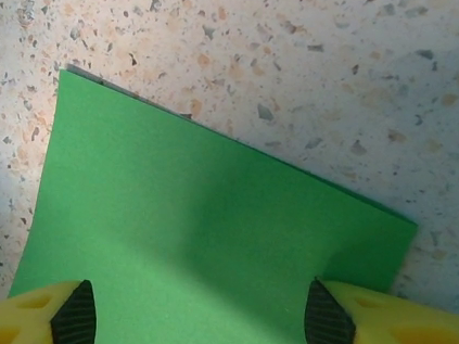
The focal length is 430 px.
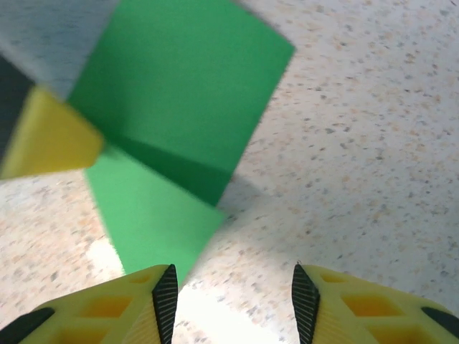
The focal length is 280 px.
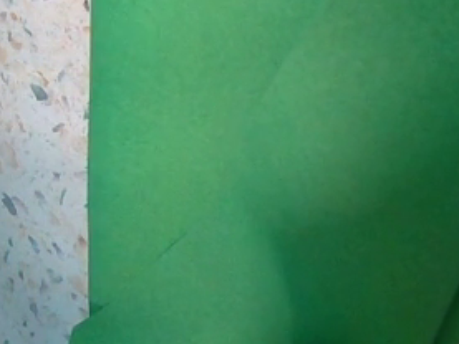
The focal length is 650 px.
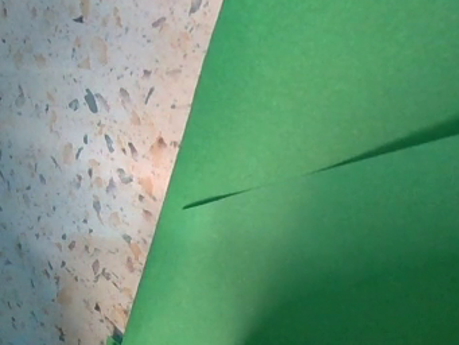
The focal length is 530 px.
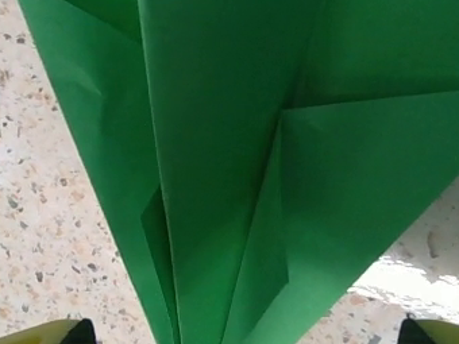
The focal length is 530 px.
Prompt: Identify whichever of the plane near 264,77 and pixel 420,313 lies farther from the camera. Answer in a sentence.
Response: When the plane near 264,77 and pixel 420,313 are compared by camera distance, the farther is pixel 420,313.

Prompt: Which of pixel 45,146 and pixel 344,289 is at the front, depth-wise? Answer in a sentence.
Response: In the comparison between pixel 45,146 and pixel 344,289, the closer to the camera is pixel 344,289.

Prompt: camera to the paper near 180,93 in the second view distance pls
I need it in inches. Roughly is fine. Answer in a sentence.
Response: Looking through the camera, the paper near 180,93 in the second view is about 7 inches away.

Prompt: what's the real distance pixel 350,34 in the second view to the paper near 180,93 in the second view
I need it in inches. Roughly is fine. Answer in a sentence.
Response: In the real scene, pixel 350,34 in the second view and the paper near 180,93 in the second view are separated by 4 inches, point to point.

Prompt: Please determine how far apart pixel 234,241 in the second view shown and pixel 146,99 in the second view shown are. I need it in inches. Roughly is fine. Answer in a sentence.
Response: Pixel 234,241 in the second view shown and pixel 146,99 in the second view shown sit about 4 inches from each other.

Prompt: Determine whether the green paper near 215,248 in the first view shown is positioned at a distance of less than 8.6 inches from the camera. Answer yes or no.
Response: Yes

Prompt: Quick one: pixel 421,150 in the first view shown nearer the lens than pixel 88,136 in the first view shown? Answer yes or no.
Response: Yes

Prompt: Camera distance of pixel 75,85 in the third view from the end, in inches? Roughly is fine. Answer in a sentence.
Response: The depth of pixel 75,85 in the third view from the end is 4 inches.

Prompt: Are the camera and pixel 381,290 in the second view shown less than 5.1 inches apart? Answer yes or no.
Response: Yes

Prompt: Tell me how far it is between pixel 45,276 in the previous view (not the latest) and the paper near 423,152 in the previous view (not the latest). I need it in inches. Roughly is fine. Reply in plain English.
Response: Straight-line distance, pixel 45,276 in the previous view (not the latest) to the paper near 423,152 in the previous view (not the latest): 4 inches.

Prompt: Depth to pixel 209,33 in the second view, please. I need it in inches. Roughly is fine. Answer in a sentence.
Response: Relative to the camera, pixel 209,33 in the second view sits at a depth of 7 inches.

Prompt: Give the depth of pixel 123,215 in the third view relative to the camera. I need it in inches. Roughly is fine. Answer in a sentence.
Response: Along the camera's viewing axis, pixel 123,215 in the third view is 4 inches out.

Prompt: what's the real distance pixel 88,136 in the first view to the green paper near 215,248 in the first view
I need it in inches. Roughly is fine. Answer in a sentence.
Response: Between pixel 88,136 in the first view and the green paper near 215,248 in the first view, the distance is 2 inches.

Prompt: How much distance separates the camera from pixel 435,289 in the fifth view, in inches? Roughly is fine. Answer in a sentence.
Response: The estimated depth of pixel 435,289 in the fifth view from the camera is 5 inches.

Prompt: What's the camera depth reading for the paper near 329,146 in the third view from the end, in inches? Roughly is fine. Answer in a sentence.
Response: The distance between the lens and the paper near 329,146 in the third view from the end is 3 inches.

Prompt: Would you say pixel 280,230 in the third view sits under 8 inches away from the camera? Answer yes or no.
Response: Yes

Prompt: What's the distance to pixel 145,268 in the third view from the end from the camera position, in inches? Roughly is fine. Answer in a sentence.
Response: The depth of pixel 145,268 in the third view from the end is 4 inches.

